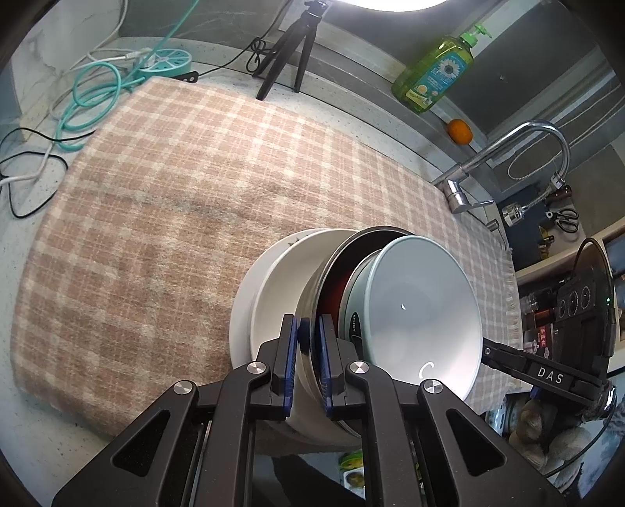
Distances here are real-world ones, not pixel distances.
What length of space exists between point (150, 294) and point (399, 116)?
55.9 cm

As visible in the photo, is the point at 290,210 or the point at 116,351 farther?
the point at 290,210

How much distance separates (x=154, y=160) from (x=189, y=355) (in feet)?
0.648

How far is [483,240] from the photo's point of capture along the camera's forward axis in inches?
18.31

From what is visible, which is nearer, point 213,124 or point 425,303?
point 425,303

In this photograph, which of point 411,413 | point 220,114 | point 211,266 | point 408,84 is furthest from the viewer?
point 408,84

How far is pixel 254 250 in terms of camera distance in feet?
0.730

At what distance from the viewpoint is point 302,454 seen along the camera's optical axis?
0.178 metres

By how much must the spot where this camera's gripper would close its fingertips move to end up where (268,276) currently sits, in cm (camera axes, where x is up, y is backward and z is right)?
(2.3, -2.8, -2.6)

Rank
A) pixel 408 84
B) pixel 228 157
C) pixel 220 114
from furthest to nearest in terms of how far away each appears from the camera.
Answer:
pixel 408 84 → pixel 220 114 → pixel 228 157

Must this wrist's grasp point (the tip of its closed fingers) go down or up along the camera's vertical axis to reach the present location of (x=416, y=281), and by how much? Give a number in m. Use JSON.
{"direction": "up", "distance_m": 0.020}

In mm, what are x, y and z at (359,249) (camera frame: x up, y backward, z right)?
(6, -145, 32)

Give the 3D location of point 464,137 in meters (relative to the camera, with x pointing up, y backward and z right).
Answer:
(0.313, -0.461, 0.399)

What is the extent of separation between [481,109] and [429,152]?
0.991 feet

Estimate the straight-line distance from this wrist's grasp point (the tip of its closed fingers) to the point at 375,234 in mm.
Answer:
69

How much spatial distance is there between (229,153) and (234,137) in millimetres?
30

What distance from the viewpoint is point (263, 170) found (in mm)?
253

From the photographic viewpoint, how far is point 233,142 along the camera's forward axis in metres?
0.250

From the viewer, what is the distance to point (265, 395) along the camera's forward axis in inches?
2.71

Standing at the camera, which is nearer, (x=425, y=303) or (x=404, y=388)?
(x=404, y=388)

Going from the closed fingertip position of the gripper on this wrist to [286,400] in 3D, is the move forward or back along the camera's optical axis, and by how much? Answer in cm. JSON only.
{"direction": "back", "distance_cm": 6.3}

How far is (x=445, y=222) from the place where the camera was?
0.392 m

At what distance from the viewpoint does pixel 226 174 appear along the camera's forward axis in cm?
23.2

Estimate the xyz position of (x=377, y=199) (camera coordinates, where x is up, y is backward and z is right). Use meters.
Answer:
(0.083, -0.319, 0.097)

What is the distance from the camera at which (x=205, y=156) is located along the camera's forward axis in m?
0.229

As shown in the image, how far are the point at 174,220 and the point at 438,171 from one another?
2.030ft

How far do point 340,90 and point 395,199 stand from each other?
10.57 inches
